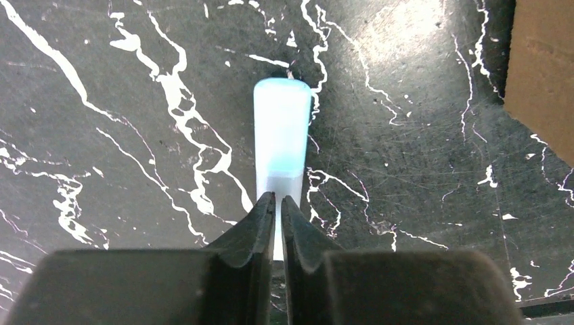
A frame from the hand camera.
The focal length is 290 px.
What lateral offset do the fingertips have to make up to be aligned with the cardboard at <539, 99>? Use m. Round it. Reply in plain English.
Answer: To line the gripper up with the cardboard at <539, 99>, it needs to move 0.09 metres to the right.
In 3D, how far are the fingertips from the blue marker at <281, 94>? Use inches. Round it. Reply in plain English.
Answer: Right now, the blue marker at <281, 94> is 2 inches from the gripper tips.
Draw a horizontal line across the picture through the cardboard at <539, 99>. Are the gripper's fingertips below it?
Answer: Yes.
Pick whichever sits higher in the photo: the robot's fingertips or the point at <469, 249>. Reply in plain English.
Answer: In the photo, the robot's fingertips appear higher than the point at <469, 249>.
